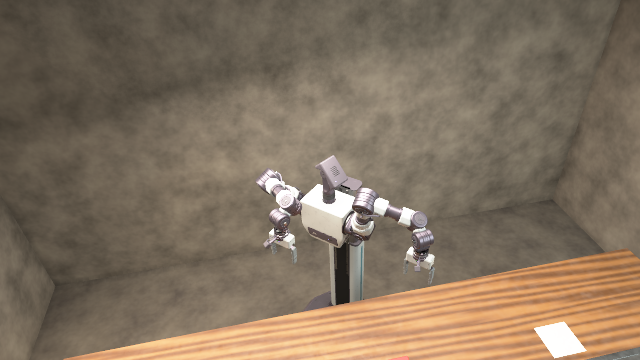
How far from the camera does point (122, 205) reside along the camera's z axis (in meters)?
3.257

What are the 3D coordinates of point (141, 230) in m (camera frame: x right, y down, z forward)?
(-1.375, 0.389, 3.422)

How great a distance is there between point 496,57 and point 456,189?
117.3 cm

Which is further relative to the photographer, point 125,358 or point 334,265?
point 334,265

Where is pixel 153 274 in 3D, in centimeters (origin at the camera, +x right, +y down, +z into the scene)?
(-135.9, 77.1, 362.7)

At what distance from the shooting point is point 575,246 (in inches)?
144.68

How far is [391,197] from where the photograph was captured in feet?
12.294

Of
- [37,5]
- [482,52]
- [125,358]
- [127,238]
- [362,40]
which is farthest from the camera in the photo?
[127,238]

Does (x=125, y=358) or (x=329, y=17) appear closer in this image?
(x=125, y=358)

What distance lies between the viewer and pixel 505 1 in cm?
294.0

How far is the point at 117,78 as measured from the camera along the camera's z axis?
272.2cm

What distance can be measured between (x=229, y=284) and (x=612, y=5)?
346.6cm

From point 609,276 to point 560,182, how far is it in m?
1.864

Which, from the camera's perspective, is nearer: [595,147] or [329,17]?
[329,17]

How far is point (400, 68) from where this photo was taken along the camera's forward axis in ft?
10.069

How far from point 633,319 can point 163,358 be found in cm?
223.7

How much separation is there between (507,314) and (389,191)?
1659 millimetres

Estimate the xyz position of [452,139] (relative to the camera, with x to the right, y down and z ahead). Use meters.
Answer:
(1.050, -0.321, 3.520)

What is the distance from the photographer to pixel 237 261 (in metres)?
3.703

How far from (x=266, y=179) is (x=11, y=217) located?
86.98 inches

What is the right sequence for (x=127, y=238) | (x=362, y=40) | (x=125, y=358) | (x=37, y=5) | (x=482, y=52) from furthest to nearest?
1. (x=127, y=238)
2. (x=482, y=52)
3. (x=362, y=40)
4. (x=37, y=5)
5. (x=125, y=358)

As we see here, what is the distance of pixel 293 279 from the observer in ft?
11.550

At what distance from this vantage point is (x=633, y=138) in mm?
3179
